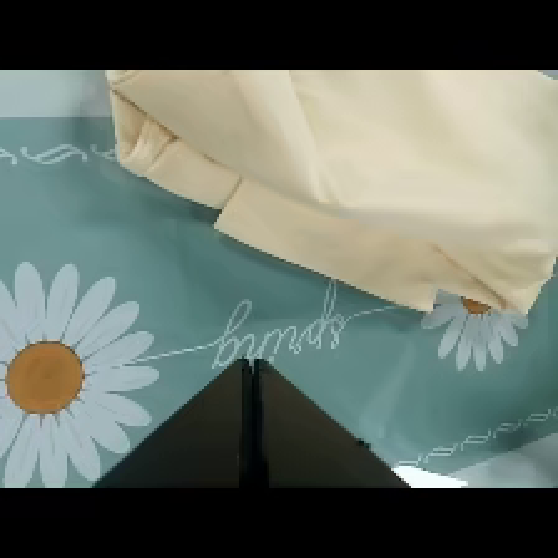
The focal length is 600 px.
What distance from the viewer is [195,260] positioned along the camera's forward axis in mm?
349

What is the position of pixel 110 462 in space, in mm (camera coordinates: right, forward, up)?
(-81, 327, -95)

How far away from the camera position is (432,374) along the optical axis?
1.425ft

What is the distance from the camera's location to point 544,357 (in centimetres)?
49.0

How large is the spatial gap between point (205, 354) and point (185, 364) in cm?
1.3

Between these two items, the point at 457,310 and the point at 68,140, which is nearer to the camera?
the point at 68,140

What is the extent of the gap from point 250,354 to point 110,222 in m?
0.114

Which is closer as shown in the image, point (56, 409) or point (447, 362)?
point (56, 409)

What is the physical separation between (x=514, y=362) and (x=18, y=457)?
0.367m

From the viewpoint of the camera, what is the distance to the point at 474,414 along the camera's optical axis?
45.4 cm

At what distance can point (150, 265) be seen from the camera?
1.103ft

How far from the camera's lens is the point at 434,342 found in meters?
0.435

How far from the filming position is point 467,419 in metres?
0.450

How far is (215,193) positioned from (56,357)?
123 mm

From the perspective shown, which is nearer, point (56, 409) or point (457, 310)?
point (56, 409)

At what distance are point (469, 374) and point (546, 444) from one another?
10.7cm

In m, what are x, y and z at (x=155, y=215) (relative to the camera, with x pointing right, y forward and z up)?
(-0.059, 0.338, 0.041)

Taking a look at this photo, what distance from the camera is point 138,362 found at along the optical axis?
333mm

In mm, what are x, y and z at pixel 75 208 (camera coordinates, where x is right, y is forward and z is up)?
(-98, 317, 43)

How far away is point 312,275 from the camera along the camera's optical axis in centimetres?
38.7

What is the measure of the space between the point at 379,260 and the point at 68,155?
0.630 ft
